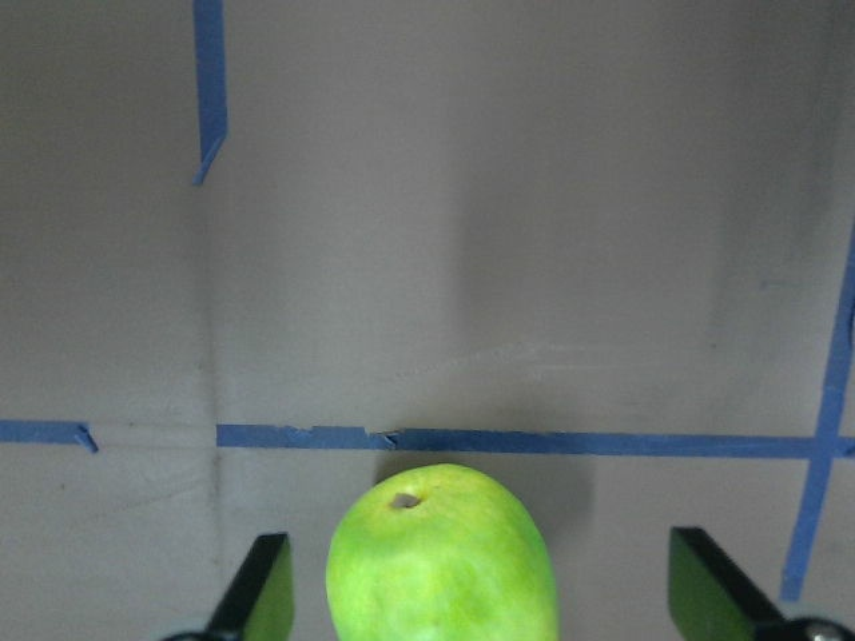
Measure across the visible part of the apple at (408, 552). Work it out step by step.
Physical size ≈ 7.7 cm
Endpoints: (329, 552), (547, 552)
Apparent size = 547 − 329 = 218 px
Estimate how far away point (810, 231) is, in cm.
23.3
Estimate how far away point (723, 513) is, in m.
0.264
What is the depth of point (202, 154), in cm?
22.2
